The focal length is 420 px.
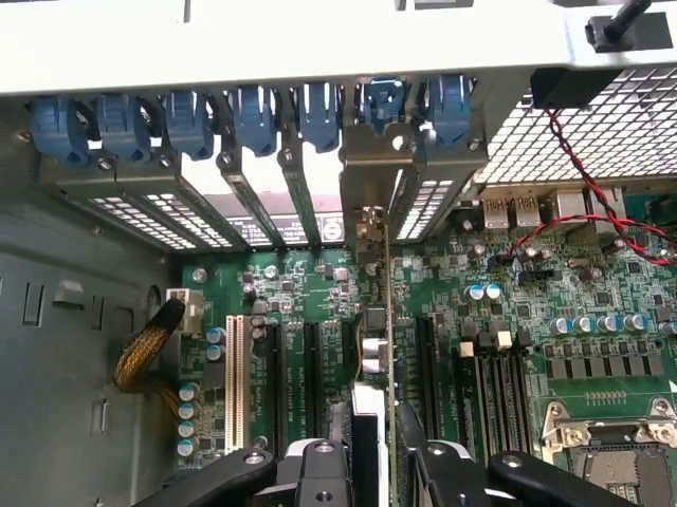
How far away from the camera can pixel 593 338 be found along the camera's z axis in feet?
0.747

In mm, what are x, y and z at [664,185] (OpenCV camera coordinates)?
(178, -40, 224)

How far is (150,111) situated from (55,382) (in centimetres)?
9.9

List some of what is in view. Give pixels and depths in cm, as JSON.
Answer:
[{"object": "motherboard", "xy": [592, 285], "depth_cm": 23.5}]

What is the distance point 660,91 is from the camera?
0.451 feet

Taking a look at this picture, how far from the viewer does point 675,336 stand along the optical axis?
0.228 metres

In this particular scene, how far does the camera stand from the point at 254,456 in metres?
0.106

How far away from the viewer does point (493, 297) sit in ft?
0.750

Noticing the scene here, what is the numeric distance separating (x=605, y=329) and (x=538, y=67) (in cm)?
18.1

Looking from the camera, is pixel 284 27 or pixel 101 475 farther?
pixel 101 475

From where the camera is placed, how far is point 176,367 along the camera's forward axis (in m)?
0.229

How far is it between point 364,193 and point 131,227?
105 mm

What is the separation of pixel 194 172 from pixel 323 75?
65 mm

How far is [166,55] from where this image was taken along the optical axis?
0.098 m

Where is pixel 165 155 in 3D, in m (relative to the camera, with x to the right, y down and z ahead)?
(-0.056, -0.034, 0.136)

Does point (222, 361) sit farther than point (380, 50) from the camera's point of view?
Yes

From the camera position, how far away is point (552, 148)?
0.177m

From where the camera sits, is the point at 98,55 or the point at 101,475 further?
the point at 101,475
